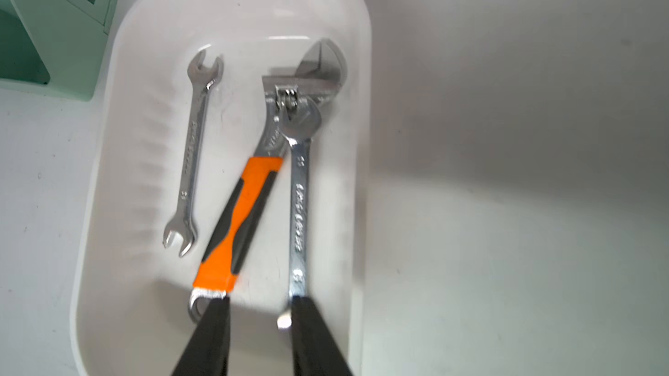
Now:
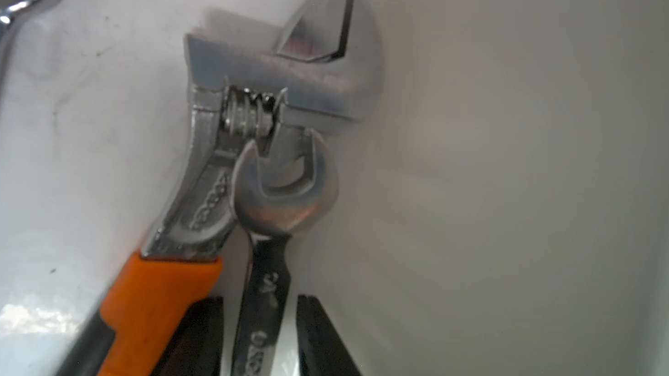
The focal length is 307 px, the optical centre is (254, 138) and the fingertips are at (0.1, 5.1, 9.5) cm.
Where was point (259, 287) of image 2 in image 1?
[296, 163]
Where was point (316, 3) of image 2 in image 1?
[308, 53]
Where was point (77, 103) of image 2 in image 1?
[228, 110]
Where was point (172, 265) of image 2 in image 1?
[262, 158]
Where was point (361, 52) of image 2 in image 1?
[323, 62]
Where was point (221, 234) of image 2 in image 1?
[280, 145]
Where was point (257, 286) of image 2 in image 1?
[295, 162]
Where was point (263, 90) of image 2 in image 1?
[290, 89]
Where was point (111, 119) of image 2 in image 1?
[238, 113]
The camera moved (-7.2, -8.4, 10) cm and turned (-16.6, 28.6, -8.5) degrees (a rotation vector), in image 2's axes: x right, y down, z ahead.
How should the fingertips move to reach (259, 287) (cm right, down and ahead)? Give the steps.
Match in image 1: (296, 163)
Lens distortion: small
Corrected for the turn = (296, 163) rotated by (16.6, -28.6, 8.5) degrees = (139, 64)
Shift in y = 64 - 287 = -223 px
Pixels from centre = 64 - 138 = -74 px
Depth = (focal length * move down - pixels from centre * move ahead) / shift = (307 * (-8.4) - (-74) * 10) / (-223) = (-2578.8 - (-740)) / (-223) = -1838.8 / (-223) = 8.2 cm
Right of the camera ~ 0.1 cm
Down from the camera ~ 3.7 cm
Offset = (right, down, depth) - fingertips = (0.1, 3.7, 8.2) - (0.1, 5.1, 9.5) = (0.0, -1.4, -1.3) cm
Is that point where the fingertips would close? maybe
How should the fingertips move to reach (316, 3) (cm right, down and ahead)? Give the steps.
Match in image 1: (308, 53)
Lens distortion: small
Corrected for the turn = (308, 53) rotated by (16.6, -28.6, 8.5) degrees = (169, -62)
Shift in x = 169 - 316 = -147 px
Pixels from centre = 169 - 254 = -85 px
Depth = (focal length * move right - pixels from centre * move ahead) / shift = (307 * (-7.2) - (-85) * 10) / (-147) = (-2210.4 - (-850)) / (-147) = -1360.4 / (-147) = 9.3 cm
Right of the camera ~ 1.9 cm
Down from the camera ~ -3.8 cm
Offset = (right, down, depth) - fingertips = (1.9, -3.8, 9.3) - (0.1, 5.1, 9.5) = (1.8, -8.9, -0.2) cm
Is that point where the fingertips would close? no
